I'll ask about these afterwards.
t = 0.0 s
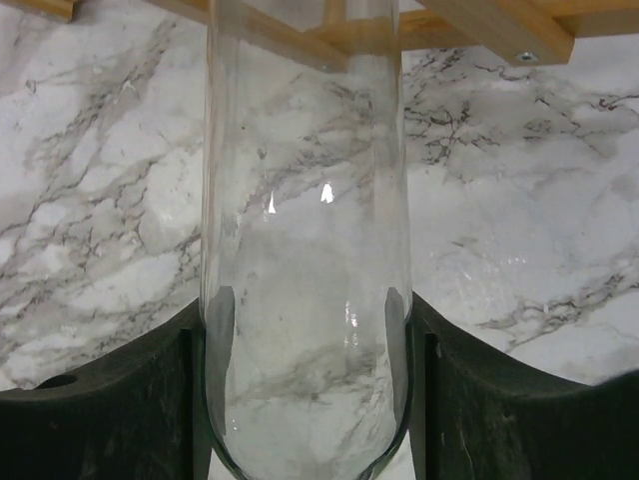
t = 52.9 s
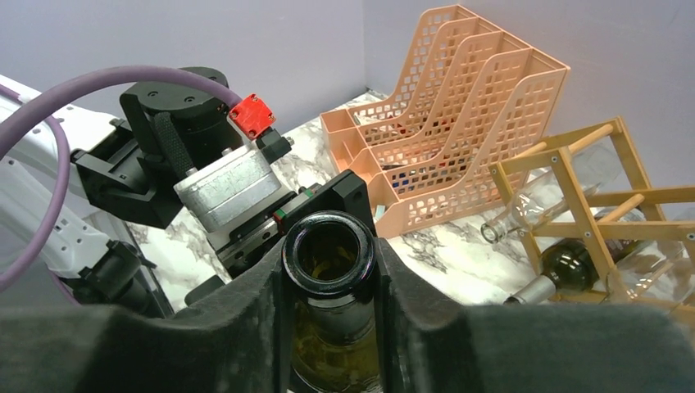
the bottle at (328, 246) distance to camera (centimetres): 13.0
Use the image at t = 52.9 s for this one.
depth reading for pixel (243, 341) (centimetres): 7.0
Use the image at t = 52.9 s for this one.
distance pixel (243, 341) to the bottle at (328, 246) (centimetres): 6.2
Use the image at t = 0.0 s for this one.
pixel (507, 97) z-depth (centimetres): 22.8
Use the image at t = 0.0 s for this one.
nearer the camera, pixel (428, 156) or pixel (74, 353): pixel (428, 156)
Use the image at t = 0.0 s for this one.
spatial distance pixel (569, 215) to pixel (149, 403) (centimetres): 23.3
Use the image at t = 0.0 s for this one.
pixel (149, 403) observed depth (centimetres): 7.9
